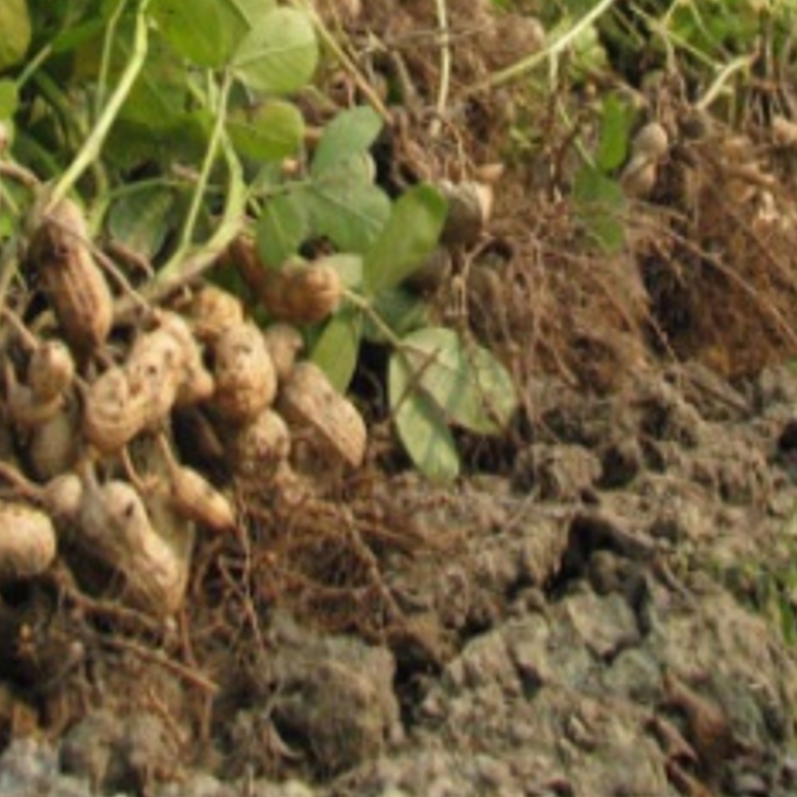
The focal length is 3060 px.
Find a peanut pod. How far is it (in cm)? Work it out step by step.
Location: (73, 278)
Edge pixels: (56, 203), (94, 354)
Apparent size = sqrt((94 - 56)^2 + (354 - 203)^2) = 156 px
True size ≈ 3.7 cm
Depth = focal length * true size / apparent size = 3060 * 3.7 / 156 = 72.6 cm
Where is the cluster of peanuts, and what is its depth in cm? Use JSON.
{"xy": [124, 429], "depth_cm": 71.8}
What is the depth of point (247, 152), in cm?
81.4
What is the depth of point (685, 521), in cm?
86.0
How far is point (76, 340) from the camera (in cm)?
73.0
